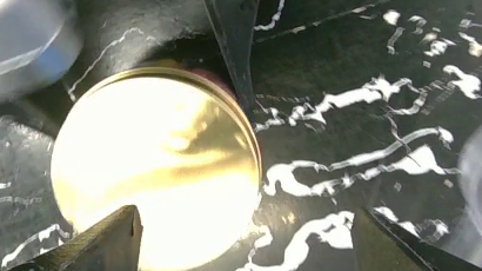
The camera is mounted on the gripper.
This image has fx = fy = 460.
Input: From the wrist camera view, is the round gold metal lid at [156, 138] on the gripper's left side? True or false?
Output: true
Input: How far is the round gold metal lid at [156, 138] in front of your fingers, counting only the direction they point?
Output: about 3.7 centimeters
